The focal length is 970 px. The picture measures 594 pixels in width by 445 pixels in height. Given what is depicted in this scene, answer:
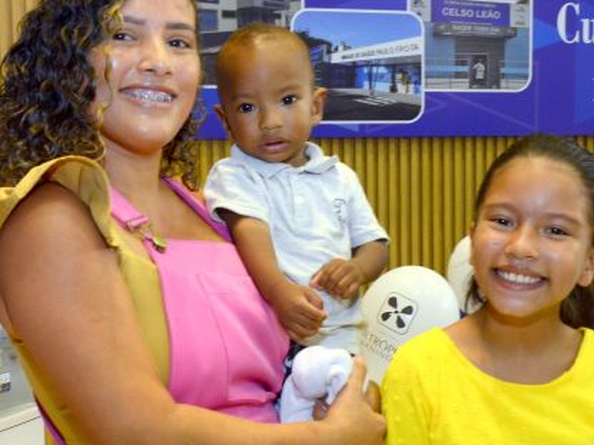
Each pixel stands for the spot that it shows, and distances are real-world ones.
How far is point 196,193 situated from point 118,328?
1.72ft

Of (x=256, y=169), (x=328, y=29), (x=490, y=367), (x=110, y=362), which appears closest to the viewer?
(x=110, y=362)

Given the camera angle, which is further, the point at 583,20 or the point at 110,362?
the point at 583,20

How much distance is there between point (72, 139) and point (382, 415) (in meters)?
0.65

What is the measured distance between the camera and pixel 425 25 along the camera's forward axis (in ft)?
16.2

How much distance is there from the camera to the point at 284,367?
63.2 inches

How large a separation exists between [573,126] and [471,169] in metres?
0.62

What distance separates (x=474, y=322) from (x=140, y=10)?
814mm

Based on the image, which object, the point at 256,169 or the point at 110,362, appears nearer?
the point at 110,362

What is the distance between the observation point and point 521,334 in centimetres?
172

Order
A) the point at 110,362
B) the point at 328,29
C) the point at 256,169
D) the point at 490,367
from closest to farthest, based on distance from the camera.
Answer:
the point at 110,362, the point at 490,367, the point at 256,169, the point at 328,29

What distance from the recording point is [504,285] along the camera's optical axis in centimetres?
165

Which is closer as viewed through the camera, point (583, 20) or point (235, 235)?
point (235, 235)

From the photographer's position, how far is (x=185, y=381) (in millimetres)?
1348

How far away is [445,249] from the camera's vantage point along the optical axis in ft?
17.1

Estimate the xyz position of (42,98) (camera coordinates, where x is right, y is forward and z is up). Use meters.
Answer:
(-0.36, 1.42, 0.18)

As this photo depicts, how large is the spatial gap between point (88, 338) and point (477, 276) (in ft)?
2.56

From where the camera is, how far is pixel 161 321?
4.42 feet

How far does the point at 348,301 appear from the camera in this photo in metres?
1.98

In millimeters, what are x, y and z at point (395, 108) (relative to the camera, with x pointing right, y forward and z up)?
(503, 4945, 582)

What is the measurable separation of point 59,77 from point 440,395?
2.68 ft

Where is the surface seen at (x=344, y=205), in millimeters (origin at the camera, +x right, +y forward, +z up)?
(105, 2154, 38)

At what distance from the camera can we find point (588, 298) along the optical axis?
6.47 ft
